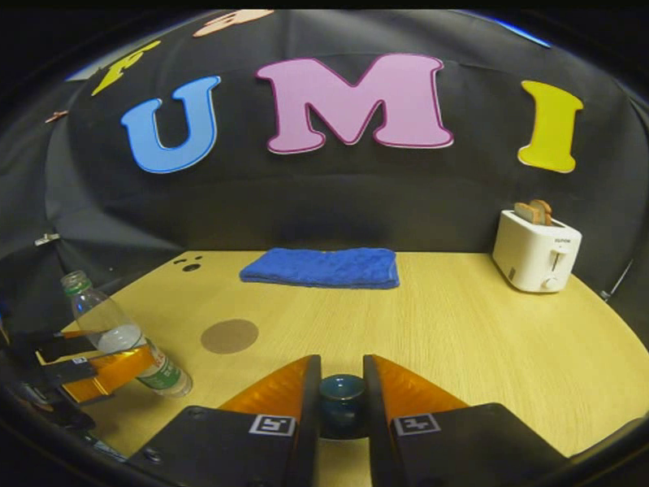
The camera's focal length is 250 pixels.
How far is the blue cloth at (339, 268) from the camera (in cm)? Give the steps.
True size ≈ 34.0 cm
Opposite edges: (244, 268), (395, 268)
Size in the image = 395 - 244 = 151 px
Depth = focal length · true size / size in the image = 250 · 34.0 / 151 = 56.3 cm
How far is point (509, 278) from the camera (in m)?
0.434
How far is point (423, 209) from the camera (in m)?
0.512
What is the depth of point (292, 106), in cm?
34.5
